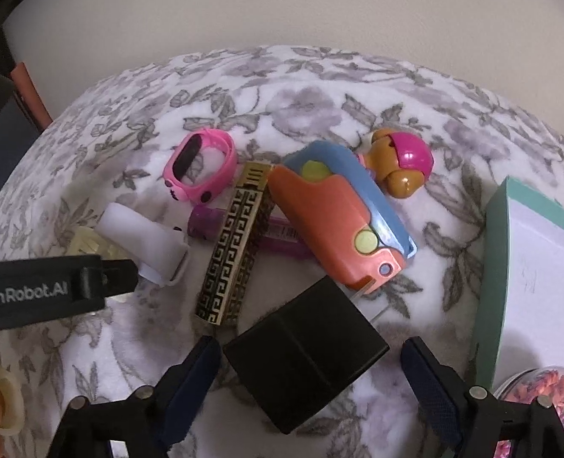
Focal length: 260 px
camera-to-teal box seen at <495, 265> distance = 10 cm
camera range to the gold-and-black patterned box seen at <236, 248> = 12 cm
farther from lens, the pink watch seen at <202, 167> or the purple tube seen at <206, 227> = The pink watch
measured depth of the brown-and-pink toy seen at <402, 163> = 13 cm
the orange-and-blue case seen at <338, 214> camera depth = 11 cm
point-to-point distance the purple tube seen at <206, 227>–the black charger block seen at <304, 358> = 9 cm
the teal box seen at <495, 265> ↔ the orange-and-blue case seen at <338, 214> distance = 9 cm
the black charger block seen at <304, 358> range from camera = 8 cm
